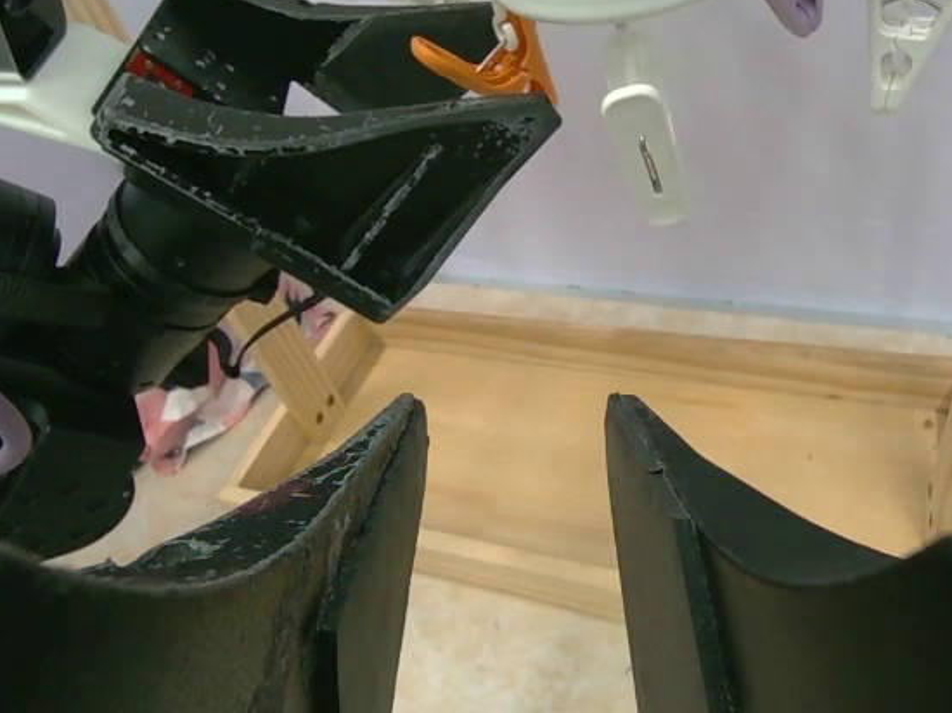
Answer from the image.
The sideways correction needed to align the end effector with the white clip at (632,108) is three centimetres to the right.
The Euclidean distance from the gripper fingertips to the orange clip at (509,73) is thirteen centimetres.
